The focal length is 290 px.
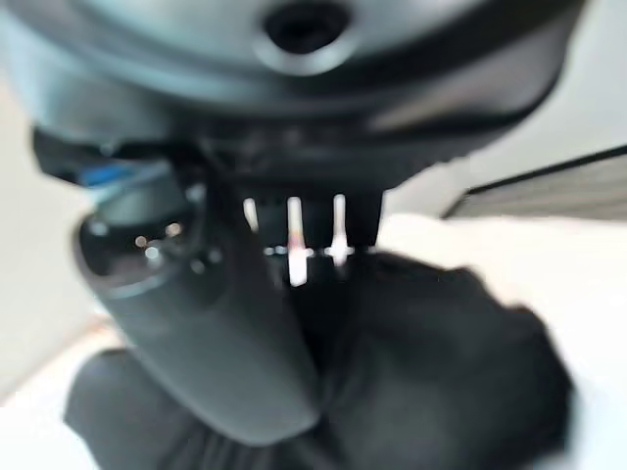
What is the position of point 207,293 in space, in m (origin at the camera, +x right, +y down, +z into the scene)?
(-0.024, 0.011, 0.069)

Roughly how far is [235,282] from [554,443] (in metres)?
0.146

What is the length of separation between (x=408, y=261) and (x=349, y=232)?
0.105ft

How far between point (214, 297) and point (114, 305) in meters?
0.021

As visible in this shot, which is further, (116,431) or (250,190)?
(116,431)

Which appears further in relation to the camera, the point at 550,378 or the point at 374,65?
the point at 550,378

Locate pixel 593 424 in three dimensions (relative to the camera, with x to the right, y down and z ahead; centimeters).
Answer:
(11.7, 7.4, 12.1)

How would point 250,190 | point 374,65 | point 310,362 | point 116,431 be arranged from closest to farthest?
point 374,65 → point 250,190 → point 310,362 → point 116,431

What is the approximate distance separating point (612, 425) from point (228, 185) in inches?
6.88

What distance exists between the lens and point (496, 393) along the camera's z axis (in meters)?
0.115

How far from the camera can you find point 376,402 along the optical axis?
0.122 meters

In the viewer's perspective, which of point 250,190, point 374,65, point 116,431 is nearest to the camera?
point 374,65

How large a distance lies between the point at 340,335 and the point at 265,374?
0.038 m

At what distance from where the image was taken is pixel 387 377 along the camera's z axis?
0.116 meters

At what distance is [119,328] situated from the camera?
0.236 feet

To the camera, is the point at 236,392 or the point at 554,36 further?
the point at 236,392

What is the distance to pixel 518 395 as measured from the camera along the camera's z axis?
0.114 metres

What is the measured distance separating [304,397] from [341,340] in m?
0.025

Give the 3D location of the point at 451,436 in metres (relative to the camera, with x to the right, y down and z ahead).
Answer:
(0.056, 0.076, 0.119)

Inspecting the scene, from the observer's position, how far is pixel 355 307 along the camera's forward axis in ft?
0.402

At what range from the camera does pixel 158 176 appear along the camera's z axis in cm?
6.3

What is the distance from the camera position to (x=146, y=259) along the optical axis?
0.219 feet

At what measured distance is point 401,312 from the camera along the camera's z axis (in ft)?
0.404
